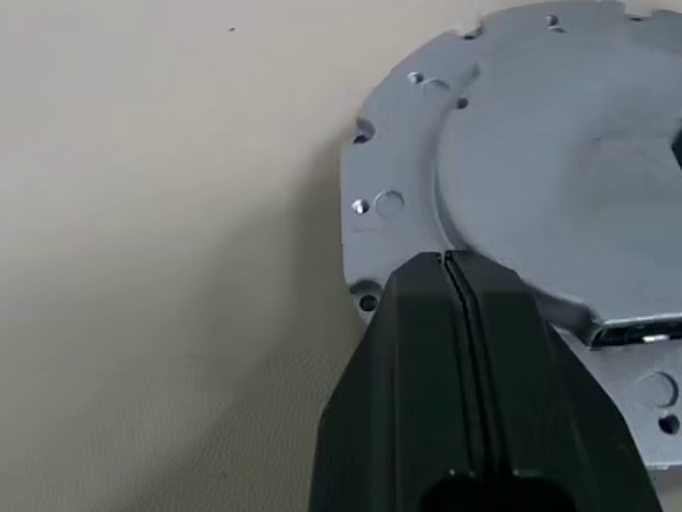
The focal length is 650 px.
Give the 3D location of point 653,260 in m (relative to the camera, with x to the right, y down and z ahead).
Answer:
(0.048, 0.001, 0.097)

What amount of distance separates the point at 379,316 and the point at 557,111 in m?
0.058

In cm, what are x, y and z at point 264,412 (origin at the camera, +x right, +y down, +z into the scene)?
(-1.4, 2.8, 11.9)

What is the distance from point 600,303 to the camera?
9.4cm

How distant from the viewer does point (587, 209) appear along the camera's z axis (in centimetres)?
10.2

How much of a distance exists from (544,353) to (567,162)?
50mm

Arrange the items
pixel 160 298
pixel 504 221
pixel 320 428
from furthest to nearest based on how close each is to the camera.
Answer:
pixel 160 298 → pixel 504 221 → pixel 320 428

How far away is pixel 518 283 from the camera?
8.5 cm

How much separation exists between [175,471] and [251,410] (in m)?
0.016

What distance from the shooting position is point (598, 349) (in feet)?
0.319

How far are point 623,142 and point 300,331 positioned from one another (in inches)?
2.72

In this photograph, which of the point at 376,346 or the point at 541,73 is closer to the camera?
the point at 376,346

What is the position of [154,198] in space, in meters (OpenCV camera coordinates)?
(-0.041, -0.013, 0.147)

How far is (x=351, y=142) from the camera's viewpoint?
124mm

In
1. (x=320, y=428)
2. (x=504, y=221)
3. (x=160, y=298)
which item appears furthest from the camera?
(x=160, y=298)

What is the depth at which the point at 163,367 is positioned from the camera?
0.124 m

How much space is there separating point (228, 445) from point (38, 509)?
31mm

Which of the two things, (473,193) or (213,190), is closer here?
(473,193)

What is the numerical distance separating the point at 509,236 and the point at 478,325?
0.110 feet

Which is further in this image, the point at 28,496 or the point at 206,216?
the point at 206,216

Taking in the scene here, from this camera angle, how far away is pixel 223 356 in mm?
125

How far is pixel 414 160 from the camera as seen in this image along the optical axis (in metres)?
0.118

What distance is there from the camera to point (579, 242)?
9.9cm
